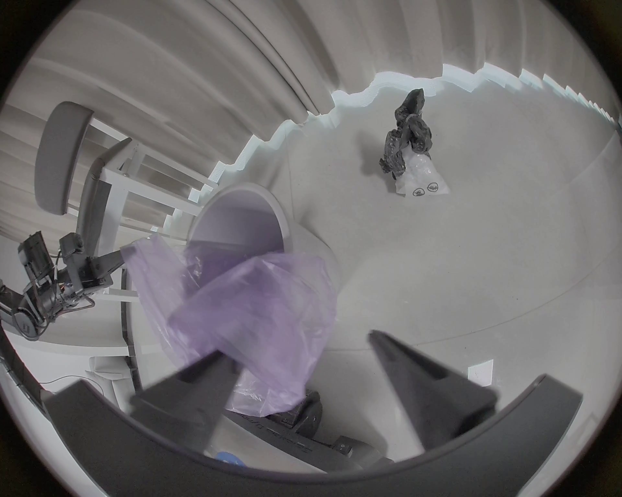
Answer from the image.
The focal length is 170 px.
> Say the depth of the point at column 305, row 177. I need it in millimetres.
465 millimetres, roughly.
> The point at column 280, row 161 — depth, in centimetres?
About 53.3 centimetres from the camera.
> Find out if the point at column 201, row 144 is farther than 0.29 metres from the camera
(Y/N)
Y
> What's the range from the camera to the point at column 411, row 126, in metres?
Looks like 0.191 metres.
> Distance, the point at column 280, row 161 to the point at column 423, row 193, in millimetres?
Roughly 454 millimetres.
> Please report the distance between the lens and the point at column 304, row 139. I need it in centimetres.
Around 50.1 centimetres.
